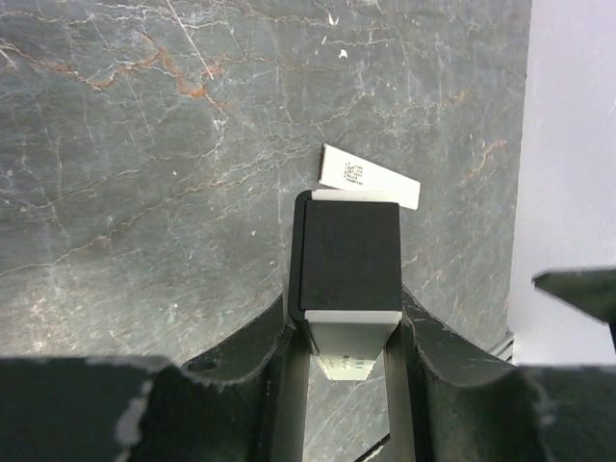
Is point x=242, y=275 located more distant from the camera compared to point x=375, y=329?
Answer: yes
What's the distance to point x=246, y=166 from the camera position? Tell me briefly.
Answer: 258 mm.
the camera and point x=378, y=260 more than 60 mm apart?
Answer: yes
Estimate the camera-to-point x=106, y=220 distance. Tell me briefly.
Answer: It's 202 mm away.
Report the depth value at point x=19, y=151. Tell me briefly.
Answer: 176 mm.
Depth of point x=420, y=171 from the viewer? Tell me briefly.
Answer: It's roughly 420 mm from the lens.
